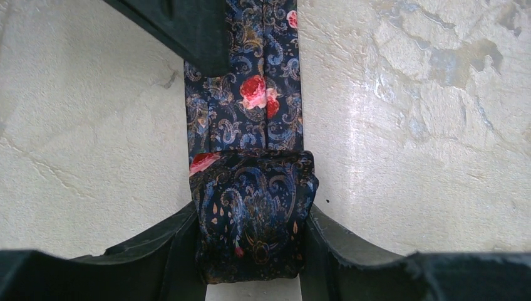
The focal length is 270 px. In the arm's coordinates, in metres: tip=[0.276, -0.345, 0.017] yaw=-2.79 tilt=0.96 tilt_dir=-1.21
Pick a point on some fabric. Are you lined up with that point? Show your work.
Fabric: pixel (253, 186)
Spot straight below the gripper: (255, 196)
Error right in the image ~ 0.001 m
Error up in the image ~ 0.006 m
Image right, in the arm's axes = (cos(yaw), sin(yaw)) = (cos(-2.79), sin(-2.79)) = (-0.939, -0.344)
Image up, in the arm's axes = (-sin(yaw), cos(yaw)) = (0.344, -0.939)
Move = error right * image right + error up * image up = 0.001 * (-0.939, -0.344) + 0.006 * (0.344, -0.939) = (0.001, -0.006) m
Target = tip + move = (0.276, -0.345) + (0.001, -0.006) = (0.277, -0.351) m
Length of the move = sqrt(0.001**2 + (-0.006)**2) = 0.006 m
Lined up (within 0.02 m)? 0.006 < 0.02, so yes
